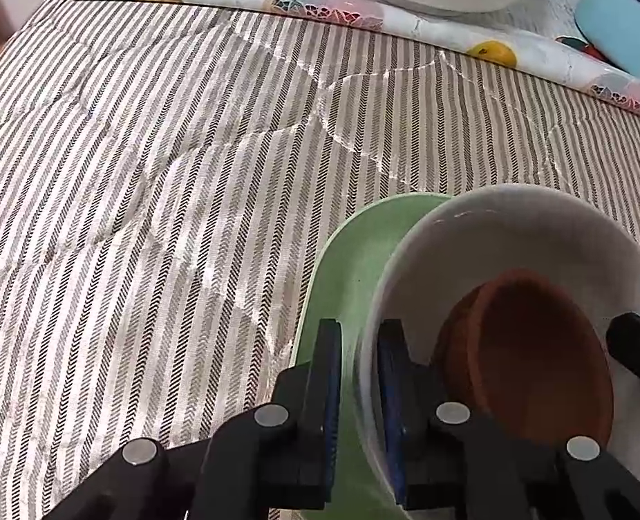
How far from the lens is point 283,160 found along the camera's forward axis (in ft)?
0.696

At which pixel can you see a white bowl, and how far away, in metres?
(520, 222), 0.126 metres

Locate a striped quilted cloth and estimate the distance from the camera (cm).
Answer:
[99, 187], 19.3 cm

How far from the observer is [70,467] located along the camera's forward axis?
140mm

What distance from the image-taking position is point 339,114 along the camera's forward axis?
0.753 feet

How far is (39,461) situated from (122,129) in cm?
17.3

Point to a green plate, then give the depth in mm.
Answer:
(354, 256), 161 mm

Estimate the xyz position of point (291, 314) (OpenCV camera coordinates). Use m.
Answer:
(-0.012, 0.023, 0.180)

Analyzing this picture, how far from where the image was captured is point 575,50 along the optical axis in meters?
0.276

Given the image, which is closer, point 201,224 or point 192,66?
point 201,224

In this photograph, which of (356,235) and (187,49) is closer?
(356,235)

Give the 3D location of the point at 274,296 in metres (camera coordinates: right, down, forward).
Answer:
(-0.020, 0.016, 0.183)

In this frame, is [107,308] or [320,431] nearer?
[320,431]

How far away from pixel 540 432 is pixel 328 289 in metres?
0.089

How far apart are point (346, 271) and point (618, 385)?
0.374ft

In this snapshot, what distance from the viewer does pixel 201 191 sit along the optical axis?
7.85 inches

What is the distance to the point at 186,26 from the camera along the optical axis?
0.248 meters

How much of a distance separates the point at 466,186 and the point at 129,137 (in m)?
0.186

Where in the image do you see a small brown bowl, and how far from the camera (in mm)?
(534,353), 121 mm

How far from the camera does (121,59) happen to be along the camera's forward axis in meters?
0.228

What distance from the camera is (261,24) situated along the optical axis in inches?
10.07
